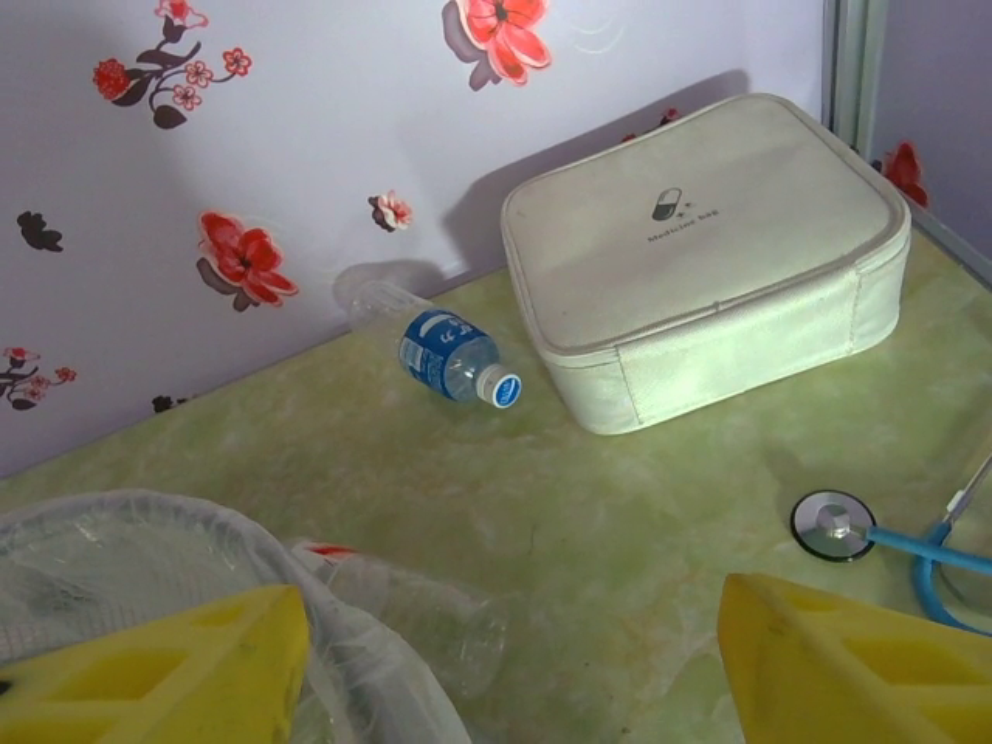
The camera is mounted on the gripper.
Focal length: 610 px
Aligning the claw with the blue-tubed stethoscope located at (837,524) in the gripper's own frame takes 19.9 centimetres to the right and 15.9 centimetres down.
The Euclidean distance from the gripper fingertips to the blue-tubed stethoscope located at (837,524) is 33.5 centimetres.
